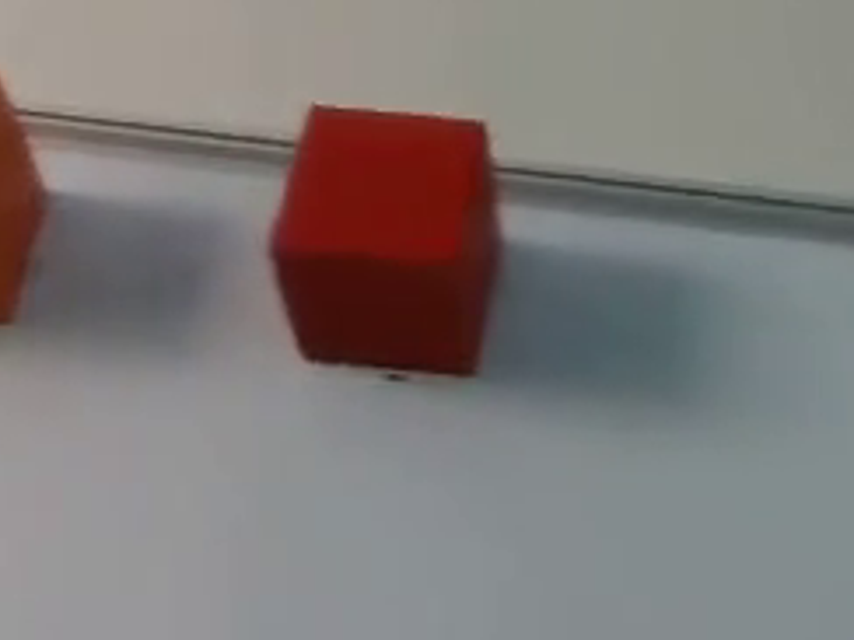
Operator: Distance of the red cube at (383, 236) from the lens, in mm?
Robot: 534
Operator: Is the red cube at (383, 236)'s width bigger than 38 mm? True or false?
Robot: true
